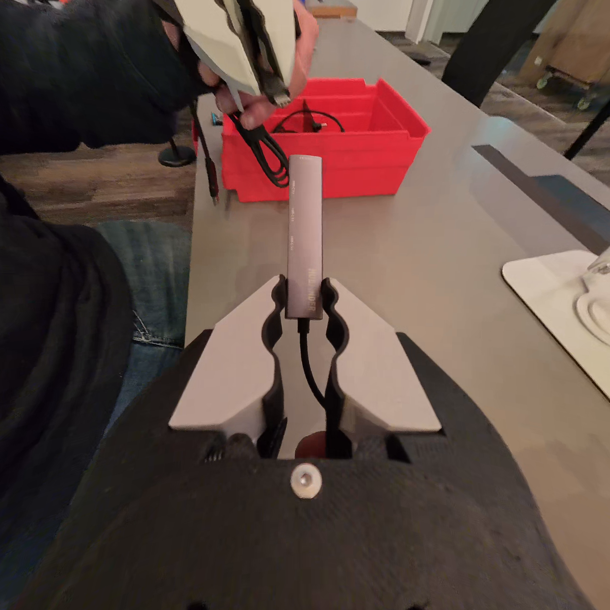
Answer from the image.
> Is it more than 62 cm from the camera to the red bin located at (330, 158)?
No.
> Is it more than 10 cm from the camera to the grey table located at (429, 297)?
Yes.
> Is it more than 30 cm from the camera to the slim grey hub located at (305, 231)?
No.
